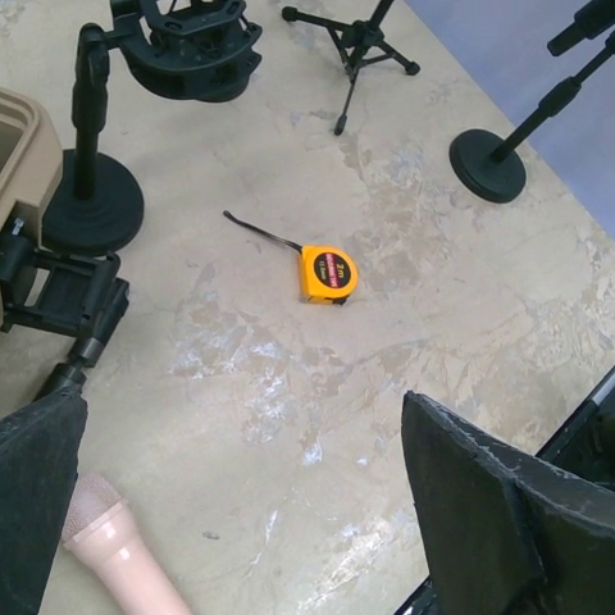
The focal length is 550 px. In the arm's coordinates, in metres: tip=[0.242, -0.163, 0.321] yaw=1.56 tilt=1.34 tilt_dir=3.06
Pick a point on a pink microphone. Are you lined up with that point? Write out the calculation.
Pink microphone: at (100, 537)
Where the gripper would land if it went straight down: (140, 526)
Gap right in the picture ≈ -0.027 m
Gap up in the picture ≈ -0.009 m
Picture right, in the arm's axes = (cos(yaw), sin(yaw)) = (cos(1.56), sin(1.56)) = (0.011, 1.000)
Picture up, in the arm's axes = (-sin(yaw), cos(yaw)) = (-1.000, 0.011)
Move = gap right * picture right + gap up * picture up = -0.027 * (0.011, 1.000) + (-0.009) * (-1.000, 0.011) = (0.009, -0.027) m
New position = tip + move = (0.242, -0.163) + (0.009, -0.027) = (0.251, -0.190) m
Length of the move = sqrt(0.009^2 + (-0.027)^2) = 0.028 m
Lined up (within 0.02 m)? 0.028 >= 0.02, so no
